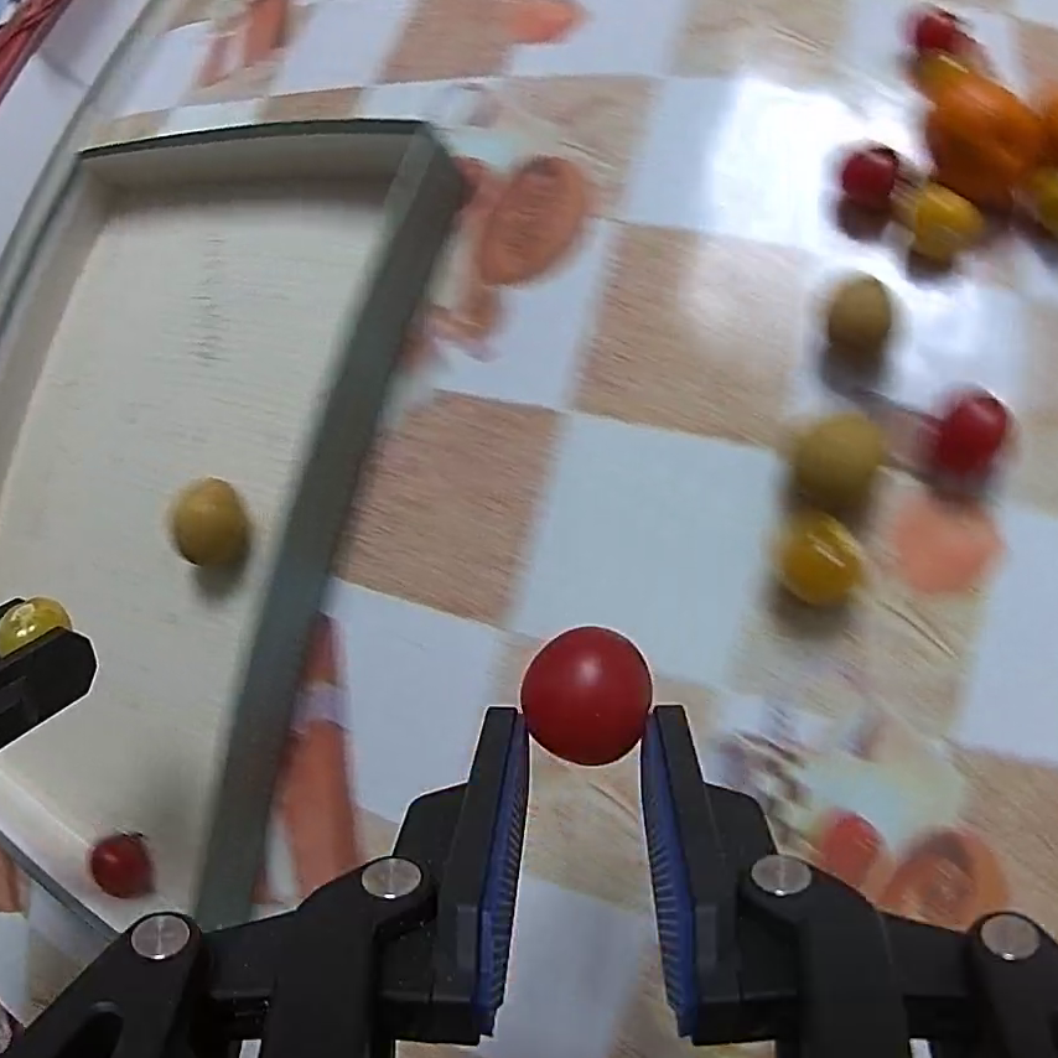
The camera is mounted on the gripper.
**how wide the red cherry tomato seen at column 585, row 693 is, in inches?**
0.8

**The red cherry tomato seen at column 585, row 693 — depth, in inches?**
4.5

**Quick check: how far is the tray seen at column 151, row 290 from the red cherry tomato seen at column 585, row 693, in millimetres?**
279

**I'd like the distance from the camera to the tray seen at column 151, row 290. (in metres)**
0.278

